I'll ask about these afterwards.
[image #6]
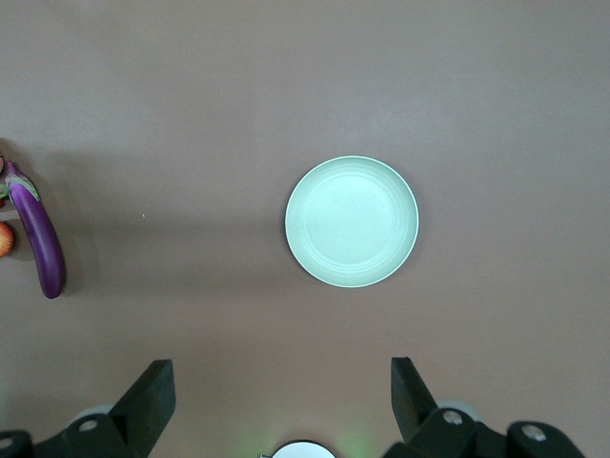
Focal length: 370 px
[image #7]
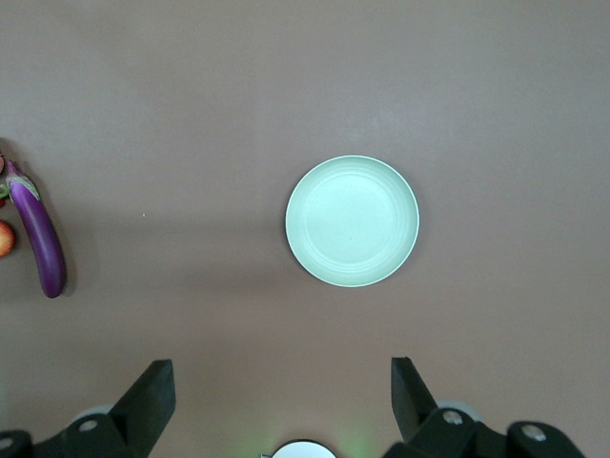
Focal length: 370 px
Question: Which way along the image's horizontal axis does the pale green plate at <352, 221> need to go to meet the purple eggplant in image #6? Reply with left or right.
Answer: left

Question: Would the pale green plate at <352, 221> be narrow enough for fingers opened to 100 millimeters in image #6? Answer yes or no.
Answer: No

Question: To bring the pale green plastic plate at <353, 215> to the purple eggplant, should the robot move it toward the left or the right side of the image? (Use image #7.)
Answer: left

